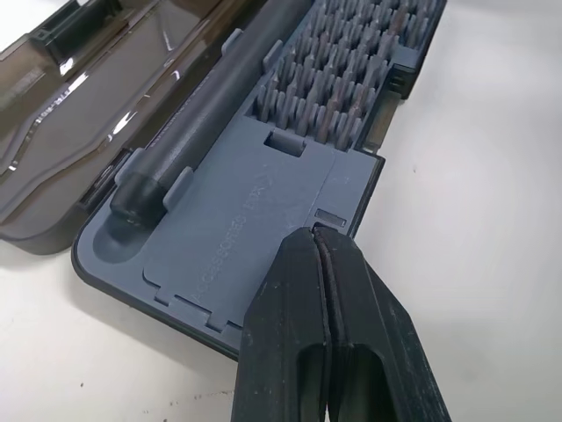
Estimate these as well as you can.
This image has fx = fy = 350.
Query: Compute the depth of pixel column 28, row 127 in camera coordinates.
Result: 147 mm
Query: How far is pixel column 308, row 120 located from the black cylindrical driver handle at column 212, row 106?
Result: 35 mm
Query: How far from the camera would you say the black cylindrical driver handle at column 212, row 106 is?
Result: 122 mm
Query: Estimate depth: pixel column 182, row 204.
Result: 112 mm
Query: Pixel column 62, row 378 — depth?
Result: 106 mm
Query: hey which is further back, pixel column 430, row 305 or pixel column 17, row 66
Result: Pixel column 17, row 66
